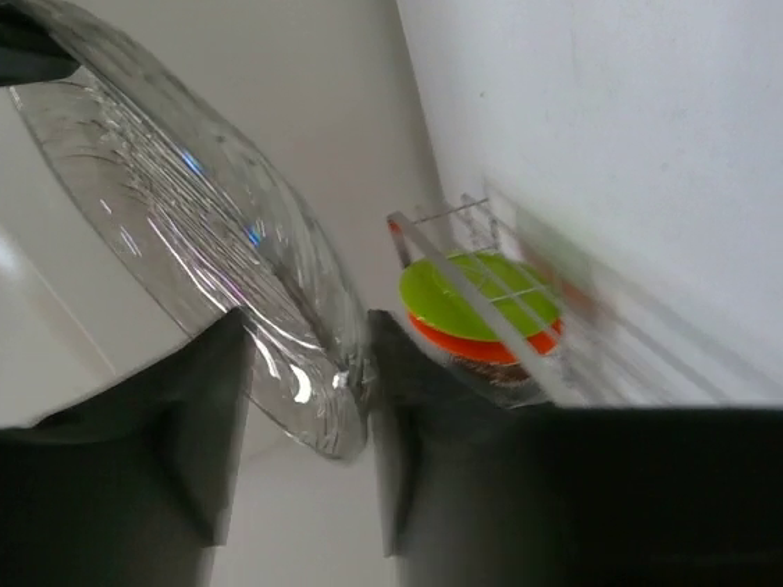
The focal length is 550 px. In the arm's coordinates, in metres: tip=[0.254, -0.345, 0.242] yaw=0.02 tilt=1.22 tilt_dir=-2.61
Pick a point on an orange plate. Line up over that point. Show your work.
Orange plate: at (481, 351)
Going straight down, the gripper lands at: (310, 318)
Error right in the picture ≈ 0.049 m
Error up in the picture ≈ -0.340 m
Picture right, in the arm's axes = (cos(yaw), sin(yaw)) = (cos(0.02), sin(0.02)) = (1.000, 0.020)
Picture up, in the arm's axes = (-sin(yaw), cos(yaw)) = (-0.020, 1.000)
Move = error right · picture right + error up · picture up = 0.049 · (1.000, 0.020) + (-0.340) · (-0.020, 1.000) = (0.056, -0.339) m
Target = tip + move = (0.254, -0.345) + (0.056, -0.339) = (0.310, -0.684) m
Distance to move = √(0.056² + (-0.339)²) = 0.344 m
Lined up already (within 0.02 m)? 0.344 ≥ 0.02, so no
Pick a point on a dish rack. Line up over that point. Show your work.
Dish rack: at (626, 354)
Going straight down, the gripper lands at: (310, 318)
Error right in the picture ≈ 0.099 m
Error up in the picture ≈ -0.326 m
Picture right, in the arm's axes = (cos(yaw), sin(yaw)) = (cos(0.02), sin(0.02)) = (1.000, 0.020)
Picture up, in the arm's axes = (-sin(yaw), cos(yaw)) = (-0.020, 1.000)
Move = error right · picture right + error up · picture up = 0.099 · (1.000, 0.020) + (-0.326) · (-0.020, 1.000) = (0.106, -0.324) m
Target = tip + move = (0.254, -0.345) + (0.106, -0.324) = (0.360, -0.669) m
Distance to move = √(0.106² + (-0.324)²) = 0.341 m
Lined up already (within 0.02 m)? 0.341 ≥ 0.02, so no
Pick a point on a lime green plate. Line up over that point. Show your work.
Lime green plate: at (431, 301)
Going straight down, the gripper lands at: (310, 318)
Error right in the picture ≈ -0.009 m, after correcting for the viewing angle (in raw pixels, the point is right of the landing spot)
Error up in the picture ≈ -0.355 m, after correcting for the viewing angle (in raw pixels, the point is above the landing spot)
Picture right, in the arm's axes = (cos(yaw), sin(yaw)) = (cos(0.02), sin(0.02)) = (1.000, 0.020)
Picture up, in the arm's axes = (-sin(yaw), cos(yaw)) = (-0.020, 1.000)
Move = error right · picture right + error up · picture up = -0.009 · (1.000, 0.020) + (-0.355) · (-0.020, 1.000) = (-0.002, -0.355) m
Target = tip + move = (0.254, -0.345) + (-0.002, -0.355) = (0.252, -0.700) m
Distance to move = √((-0.002)² + (-0.355)²) = 0.355 m
Lined up already (within 0.02 m)? 0.355 ≥ 0.02, so no
